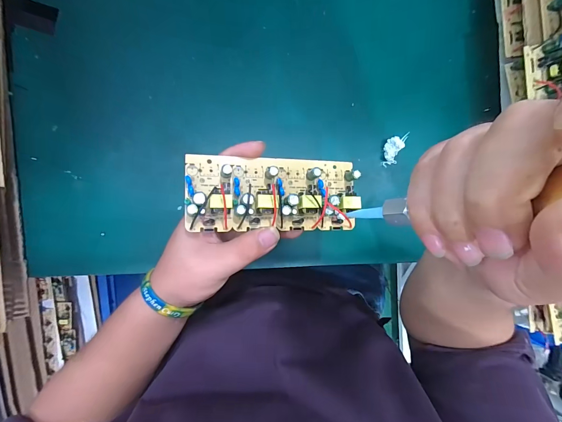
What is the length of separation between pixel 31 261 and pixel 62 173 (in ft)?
0.297

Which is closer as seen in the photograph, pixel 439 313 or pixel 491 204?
pixel 491 204

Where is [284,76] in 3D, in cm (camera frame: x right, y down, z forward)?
(0.3, -14.0, 29.9)

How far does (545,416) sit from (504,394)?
0.028 m

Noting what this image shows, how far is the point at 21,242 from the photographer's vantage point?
275 mm

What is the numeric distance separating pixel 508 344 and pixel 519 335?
0.016 m

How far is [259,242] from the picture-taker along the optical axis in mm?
217

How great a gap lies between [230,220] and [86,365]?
198 millimetres

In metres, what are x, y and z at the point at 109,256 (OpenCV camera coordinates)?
(-0.176, 0.047, 0.296)

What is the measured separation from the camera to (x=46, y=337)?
1.899ft

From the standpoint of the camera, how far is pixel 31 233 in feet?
0.917

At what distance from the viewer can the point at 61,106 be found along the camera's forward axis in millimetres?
278

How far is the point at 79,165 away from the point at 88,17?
0.462 ft

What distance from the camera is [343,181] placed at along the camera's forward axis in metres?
0.248

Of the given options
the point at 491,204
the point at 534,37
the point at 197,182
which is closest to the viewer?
the point at 491,204

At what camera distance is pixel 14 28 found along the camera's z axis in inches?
10.47

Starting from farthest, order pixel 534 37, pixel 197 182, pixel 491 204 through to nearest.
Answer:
pixel 534 37 → pixel 197 182 → pixel 491 204

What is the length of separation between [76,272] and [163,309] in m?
0.115

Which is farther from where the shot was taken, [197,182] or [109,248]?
[109,248]

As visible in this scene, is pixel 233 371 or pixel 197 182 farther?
pixel 233 371

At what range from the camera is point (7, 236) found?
0.254 metres

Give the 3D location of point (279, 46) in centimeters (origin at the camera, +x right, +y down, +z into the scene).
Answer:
(-0.1, -16.9, 29.5)

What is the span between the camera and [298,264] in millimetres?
320
